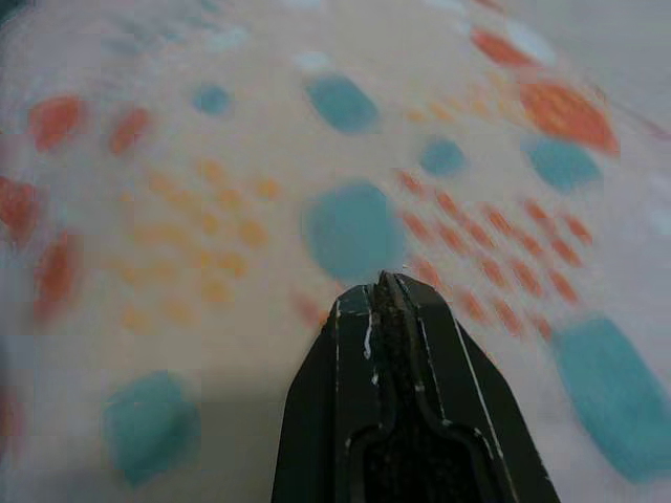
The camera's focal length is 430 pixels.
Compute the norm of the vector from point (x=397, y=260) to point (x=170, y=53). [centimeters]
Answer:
13.9
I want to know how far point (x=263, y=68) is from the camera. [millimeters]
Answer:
158
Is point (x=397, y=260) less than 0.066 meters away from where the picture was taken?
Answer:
no
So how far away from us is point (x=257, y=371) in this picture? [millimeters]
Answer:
99
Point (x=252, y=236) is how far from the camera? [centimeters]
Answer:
11.9
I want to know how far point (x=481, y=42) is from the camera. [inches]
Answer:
6.5
